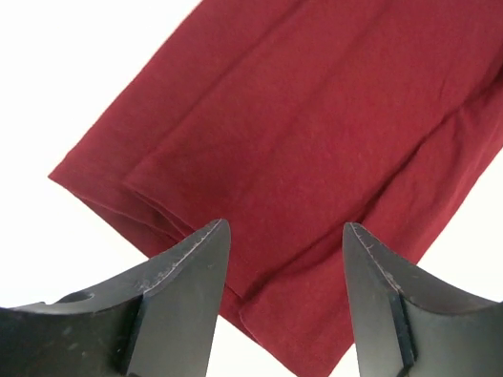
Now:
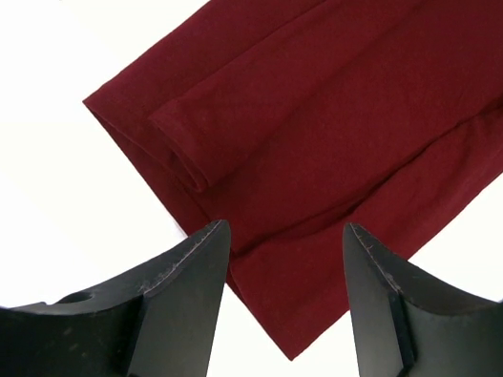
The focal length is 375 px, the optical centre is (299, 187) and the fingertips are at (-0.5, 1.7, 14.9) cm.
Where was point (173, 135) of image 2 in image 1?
[153, 195]
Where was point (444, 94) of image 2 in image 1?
[426, 90]
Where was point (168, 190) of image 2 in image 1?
[159, 249]
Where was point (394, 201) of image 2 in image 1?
[394, 212]
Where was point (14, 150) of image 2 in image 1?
out of view
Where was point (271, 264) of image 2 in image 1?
[281, 302]
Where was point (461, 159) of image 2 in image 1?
[454, 156]
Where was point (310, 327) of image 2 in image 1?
[331, 353]
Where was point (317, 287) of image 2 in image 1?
[331, 313]
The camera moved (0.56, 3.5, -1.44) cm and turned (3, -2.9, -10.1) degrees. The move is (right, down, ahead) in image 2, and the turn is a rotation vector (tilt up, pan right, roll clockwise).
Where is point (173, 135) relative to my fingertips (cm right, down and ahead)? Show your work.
In image 1: (153, 195)
Lens distortion: small
Without the rotation = (153, 195) rotated by (-3, 2.9, 10.1) degrees = (173, 191)
Shift in y = 191 − 135 = 56 px
Pixels from centre = 191 − 187 = 4 px
Depth = (focal length × move down − pixels from centre × move ahead) ÷ shift = (375 × 3.5 − 4 × (-1.44)) ÷ 56 = (1312.5 − (-5.76)) ÷ 56 = 1318.26 ÷ 56 = 23.5 cm
Right of the camera = (x − centre x) × depth ÷ focal length = (173 − 299) × 23.5 ÷ 375 = -7.9 cm
Down from the camera = (y − centre y) × depth ÷ focal length = (135 − 187) × 23.5 ÷ 375 = -3.3 cm
Offset = (right, down, depth) − fingertips = (-7.9, -3.3, 23.5) − (-0.5, 1.7, 14.9) = (-7.4, -5.0, 8.6) cm
Between the fingers? no
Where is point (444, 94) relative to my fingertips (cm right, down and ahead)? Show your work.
In image 1: (426, 90)
Lens distortion: small
Without the rotation = (426, 90) rotated by (-3, 2.9, 10.1) degrees = (460, 134)
Shift in y = 134 − 94 = 40 px
Pixels from centre = 134 − 187 = -53 px
Depth = (focal length × move down − pixels from centre × move ahead) ÷ shift = (375 × 3.5 − (-53) × (-1.44)) ÷ 40 = (1312.5 − 76.32) ÷ 40 = 1236.18 ÷ 40 = 30.9 cm
Right of the camera = (x − centre x) × depth ÷ focal length = (444 − 299) × 30.9 ÷ 375 = 11.9 cm
Down from the camera = (y − centre y) × depth ÷ focal length = (94 − 187) × 30.9 ÷ 375 = -7.7 cm
Offset = (right, down, depth) − fingertips = (11.9, -7.7, 30.9) − (-0.5, 1.7, 14.9) = (12.4, -9.4, 16.0) cm
Between the fingers? no
